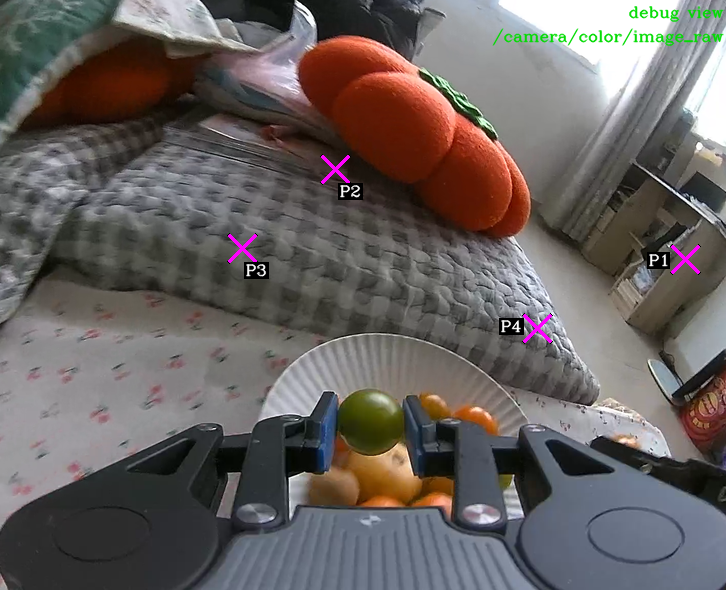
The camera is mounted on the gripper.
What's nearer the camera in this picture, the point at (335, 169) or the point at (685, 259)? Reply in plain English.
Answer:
The nearer to the camera, of the point at (335, 169) and the point at (685, 259), is the point at (335, 169).
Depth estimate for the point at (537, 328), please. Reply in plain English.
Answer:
From the lens, the point at (537, 328) is about 37.3 centimetres away.
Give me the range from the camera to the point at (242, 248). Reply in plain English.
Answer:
From the look of it, the point at (242, 248) is 29.8 centimetres from the camera.
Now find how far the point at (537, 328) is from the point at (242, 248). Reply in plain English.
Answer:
The actual distance between the point at (242, 248) and the point at (537, 328) is close to 30.1 centimetres.
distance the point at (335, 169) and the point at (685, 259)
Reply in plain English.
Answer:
The point at (335, 169) and the point at (685, 259) are 183.5 centimetres apart.
